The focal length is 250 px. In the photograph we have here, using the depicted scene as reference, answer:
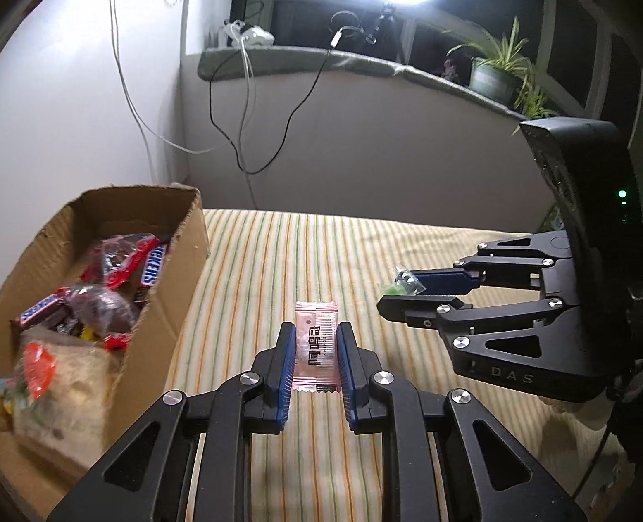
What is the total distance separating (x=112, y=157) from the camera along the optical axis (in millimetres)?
271

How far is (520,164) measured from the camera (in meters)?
0.535

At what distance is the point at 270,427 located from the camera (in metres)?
0.065

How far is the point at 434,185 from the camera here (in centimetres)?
60.3

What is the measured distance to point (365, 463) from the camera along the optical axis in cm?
11.7

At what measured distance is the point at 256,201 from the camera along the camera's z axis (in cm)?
63.2

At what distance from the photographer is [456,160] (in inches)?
21.64

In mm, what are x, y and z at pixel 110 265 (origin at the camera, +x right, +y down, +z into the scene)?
(-152, 3, 137)

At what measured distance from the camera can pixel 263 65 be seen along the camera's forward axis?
0.396 metres

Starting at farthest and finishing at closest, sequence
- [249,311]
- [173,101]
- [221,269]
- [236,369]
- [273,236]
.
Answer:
[173,101]
[273,236]
[221,269]
[249,311]
[236,369]

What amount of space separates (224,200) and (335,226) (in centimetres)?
46.3

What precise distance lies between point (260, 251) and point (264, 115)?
401 mm

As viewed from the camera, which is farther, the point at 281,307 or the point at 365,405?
the point at 281,307

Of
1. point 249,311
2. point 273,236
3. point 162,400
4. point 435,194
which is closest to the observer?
point 162,400

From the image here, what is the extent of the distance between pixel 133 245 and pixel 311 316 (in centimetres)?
14.7

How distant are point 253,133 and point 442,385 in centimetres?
56.8

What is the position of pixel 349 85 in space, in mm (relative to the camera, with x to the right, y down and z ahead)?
(60, -367, 437)

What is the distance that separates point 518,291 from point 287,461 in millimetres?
297

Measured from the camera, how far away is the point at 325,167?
0.576 m

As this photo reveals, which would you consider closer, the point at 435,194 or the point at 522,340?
the point at 522,340

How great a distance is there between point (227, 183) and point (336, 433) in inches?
23.74

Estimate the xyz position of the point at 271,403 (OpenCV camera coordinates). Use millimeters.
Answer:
(-16, 45, 71)

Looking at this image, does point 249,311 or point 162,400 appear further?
point 249,311
